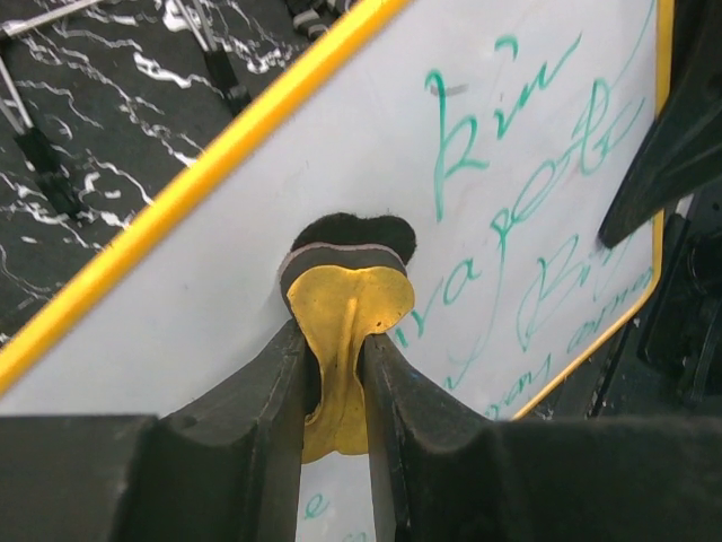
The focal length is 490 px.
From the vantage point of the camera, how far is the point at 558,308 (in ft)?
0.829

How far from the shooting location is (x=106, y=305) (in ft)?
0.372

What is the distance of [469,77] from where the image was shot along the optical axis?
0.132 meters

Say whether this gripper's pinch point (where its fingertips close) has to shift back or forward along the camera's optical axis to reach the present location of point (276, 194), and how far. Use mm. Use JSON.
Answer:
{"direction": "back", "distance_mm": 28}

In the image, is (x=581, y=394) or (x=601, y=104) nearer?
(x=601, y=104)

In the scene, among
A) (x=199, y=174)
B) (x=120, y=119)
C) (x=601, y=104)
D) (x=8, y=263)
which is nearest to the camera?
(x=199, y=174)

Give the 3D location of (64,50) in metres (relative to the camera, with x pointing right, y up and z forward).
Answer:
(-0.244, 0.182, 0.389)

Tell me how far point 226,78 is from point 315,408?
1.103 ft

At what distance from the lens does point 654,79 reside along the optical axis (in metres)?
0.180

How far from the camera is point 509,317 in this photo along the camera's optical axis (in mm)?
228

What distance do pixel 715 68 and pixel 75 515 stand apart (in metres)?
0.217

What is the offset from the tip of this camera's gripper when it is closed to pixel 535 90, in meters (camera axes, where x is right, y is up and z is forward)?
(0.061, 0.074, 0.000)

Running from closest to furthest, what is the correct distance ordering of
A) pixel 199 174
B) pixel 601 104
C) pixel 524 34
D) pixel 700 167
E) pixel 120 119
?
pixel 199 174 → pixel 524 34 → pixel 601 104 → pixel 700 167 → pixel 120 119

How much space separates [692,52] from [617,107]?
0.030m

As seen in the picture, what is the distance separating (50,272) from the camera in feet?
1.150

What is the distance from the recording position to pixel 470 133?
145 millimetres

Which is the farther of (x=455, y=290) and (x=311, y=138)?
(x=455, y=290)

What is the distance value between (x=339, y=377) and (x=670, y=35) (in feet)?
0.524

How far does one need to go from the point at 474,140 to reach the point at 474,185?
17mm

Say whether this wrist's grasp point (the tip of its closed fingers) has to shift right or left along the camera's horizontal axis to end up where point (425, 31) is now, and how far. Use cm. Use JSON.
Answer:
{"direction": "right", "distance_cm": 2.4}

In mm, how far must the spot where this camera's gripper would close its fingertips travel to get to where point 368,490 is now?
149

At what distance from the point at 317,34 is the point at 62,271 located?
280mm

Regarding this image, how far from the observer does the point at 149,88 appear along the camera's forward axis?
1.282 ft

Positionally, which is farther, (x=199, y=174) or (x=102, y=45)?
(x=102, y=45)

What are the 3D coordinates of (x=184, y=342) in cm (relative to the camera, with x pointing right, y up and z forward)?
(-4.9, -2.0, 13.2)

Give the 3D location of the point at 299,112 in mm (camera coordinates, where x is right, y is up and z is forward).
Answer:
(-14, 36, 111)

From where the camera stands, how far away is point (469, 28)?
0.123 meters
